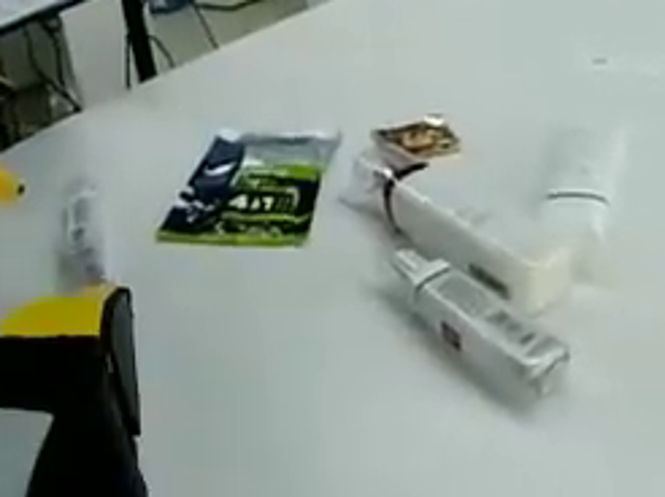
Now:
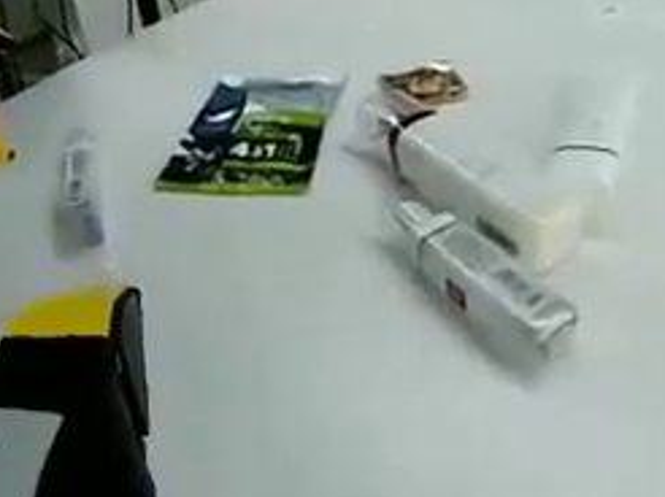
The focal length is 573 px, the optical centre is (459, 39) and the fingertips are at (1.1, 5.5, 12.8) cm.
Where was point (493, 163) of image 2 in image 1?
[485, 212]
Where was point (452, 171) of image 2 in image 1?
[447, 220]
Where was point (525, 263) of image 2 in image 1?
[517, 304]
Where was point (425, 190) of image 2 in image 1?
[420, 239]
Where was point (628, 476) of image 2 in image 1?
out of view
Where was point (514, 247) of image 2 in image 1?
[506, 289]
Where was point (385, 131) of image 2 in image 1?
[380, 183]
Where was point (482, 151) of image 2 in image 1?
[474, 201]
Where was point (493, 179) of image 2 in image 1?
[485, 227]
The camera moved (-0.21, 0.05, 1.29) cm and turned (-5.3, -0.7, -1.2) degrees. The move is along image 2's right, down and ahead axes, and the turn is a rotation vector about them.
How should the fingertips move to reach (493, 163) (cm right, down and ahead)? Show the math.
In image 1: (485, 212)
Lens distortion: small
Without the rotation = (485, 212) rotated by (5.3, 0.7, 1.2) degrees = (488, 156)
Shift in y = 156 - 163 = -7 px, too small to triangulate
Depth: about 30.9 cm
Right of the camera = (x - centre x) * depth / focal length = (493 - 459) * 30.9 / 573 = 1.8 cm
Down from the camera = (y - centre y) * depth / focal length = (163 - 39) * 30.9 / 573 = 6.7 cm
Offset = (right, down, depth) - fingertips = (1.8, 6.7, 30.9) - (1.1, 5.5, 12.8) = (0.7, 1.2, 18.1) cm
Between the fingers? no
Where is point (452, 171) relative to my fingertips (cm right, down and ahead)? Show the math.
In image 1: (447, 220)
Lens distortion: small
Without the rotation = (447, 220) rotated by (5.3, 0.7, 1.2) degrees = (451, 163)
Shift in y = 163 - 171 = -8 px, too small to triangulate
Depth: about 30.6 cm
Right of the camera: about -0.4 cm
Down from the camera: about 7.2 cm
Offset = (right, down, depth) - fingertips = (-0.4, 7.2, 30.6) - (1.1, 5.5, 12.8) = (-1.5, 1.7, 17.8) cm
Between the fingers? no
